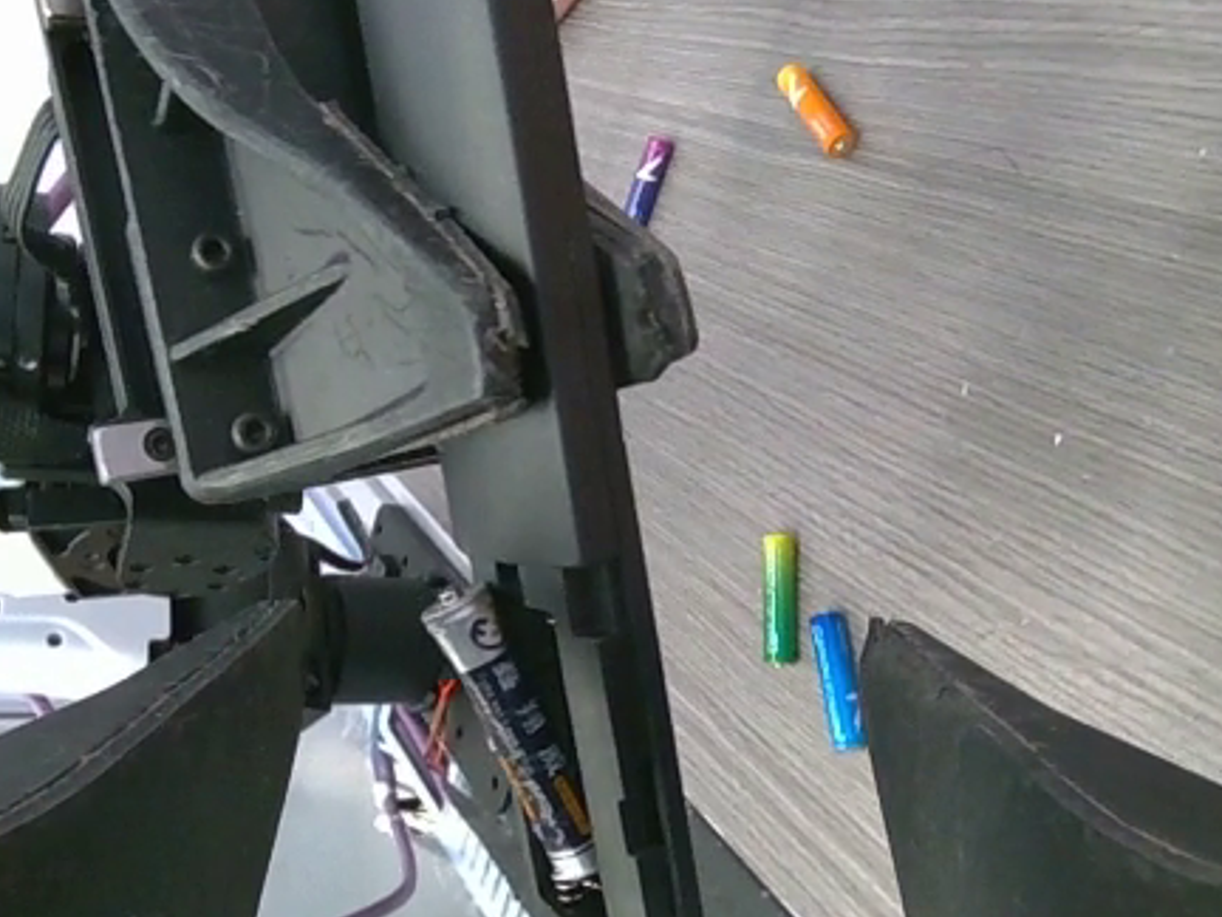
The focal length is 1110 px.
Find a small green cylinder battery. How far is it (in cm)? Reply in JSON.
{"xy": [776, 547], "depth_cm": 36.5}
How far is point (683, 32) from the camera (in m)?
0.446
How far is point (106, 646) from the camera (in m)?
0.418
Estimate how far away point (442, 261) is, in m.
0.123
